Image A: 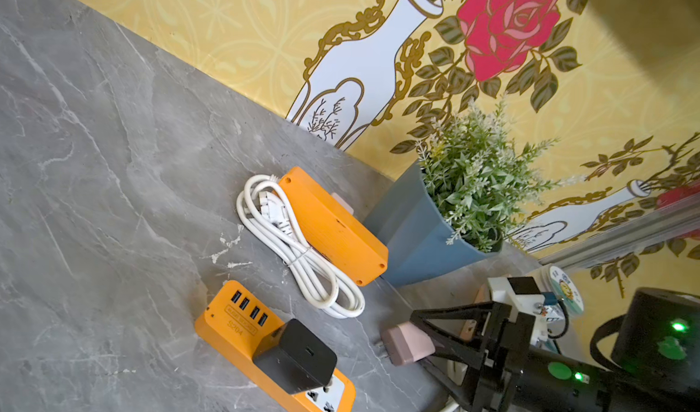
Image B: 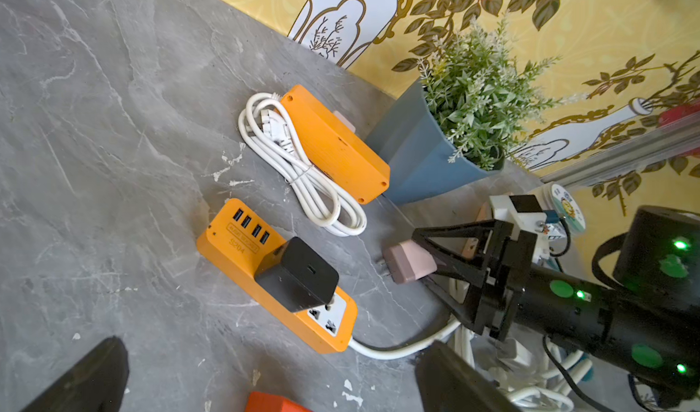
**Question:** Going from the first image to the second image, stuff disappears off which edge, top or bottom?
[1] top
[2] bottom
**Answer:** [1]

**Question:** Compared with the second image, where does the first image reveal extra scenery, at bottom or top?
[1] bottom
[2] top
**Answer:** [2]

